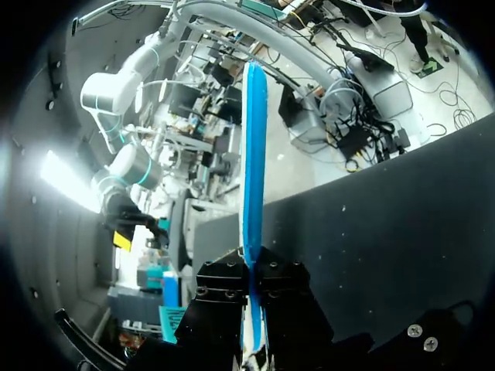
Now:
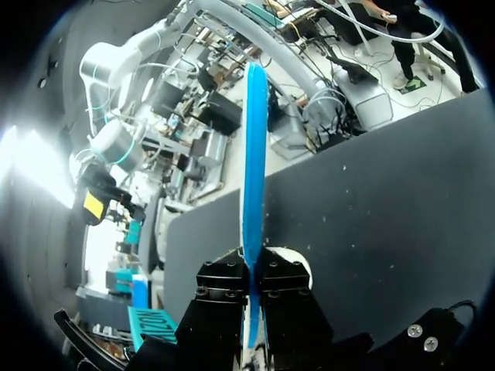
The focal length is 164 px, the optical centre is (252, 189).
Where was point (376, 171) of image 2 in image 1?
[374, 215]
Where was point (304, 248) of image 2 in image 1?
hidden
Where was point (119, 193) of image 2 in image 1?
[143, 219]
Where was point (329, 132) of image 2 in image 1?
[348, 124]
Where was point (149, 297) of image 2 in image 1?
[179, 293]
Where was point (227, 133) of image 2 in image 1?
hidden
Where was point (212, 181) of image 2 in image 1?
[238, 175]
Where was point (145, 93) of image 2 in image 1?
[161, 92]
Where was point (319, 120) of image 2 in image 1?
[338, 112]
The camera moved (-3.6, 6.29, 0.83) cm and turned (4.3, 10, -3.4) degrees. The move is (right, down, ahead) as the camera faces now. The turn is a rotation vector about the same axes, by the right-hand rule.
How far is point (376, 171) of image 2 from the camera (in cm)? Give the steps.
Match in image 1: (374, 215)
Lens distortion: too large to triangulate
Depth ≈ 13.8 cm
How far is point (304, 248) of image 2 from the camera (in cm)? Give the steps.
Match in image 1: hidden, so can't triangulate
Depth ≈ 17.6 cm
